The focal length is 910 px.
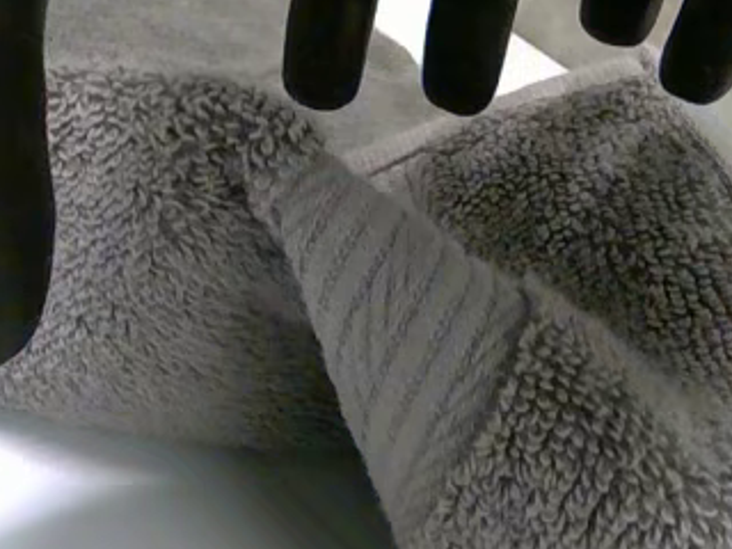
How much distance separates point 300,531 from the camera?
0.882ft

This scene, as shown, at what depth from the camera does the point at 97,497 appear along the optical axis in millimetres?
253

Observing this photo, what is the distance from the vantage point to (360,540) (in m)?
0.273

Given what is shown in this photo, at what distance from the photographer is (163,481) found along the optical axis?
26.4 centimetres

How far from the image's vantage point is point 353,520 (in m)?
0.278

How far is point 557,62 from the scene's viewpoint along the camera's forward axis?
71.2 centimetres

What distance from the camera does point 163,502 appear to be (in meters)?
0.260

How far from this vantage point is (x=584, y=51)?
2.287ft
